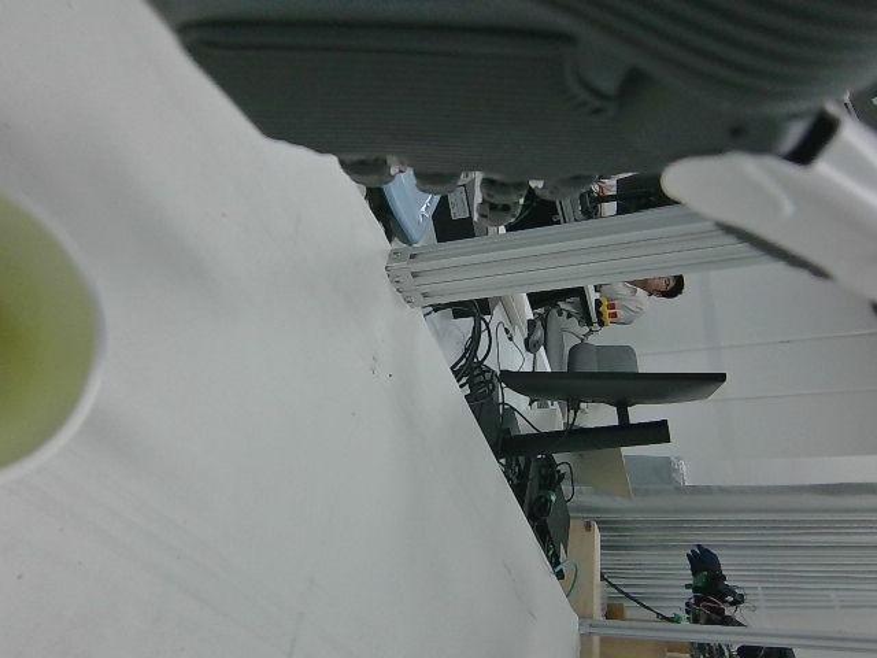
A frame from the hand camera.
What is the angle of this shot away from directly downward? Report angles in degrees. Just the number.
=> 70
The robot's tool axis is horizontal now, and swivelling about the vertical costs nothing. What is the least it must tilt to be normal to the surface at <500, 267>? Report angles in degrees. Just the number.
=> 1
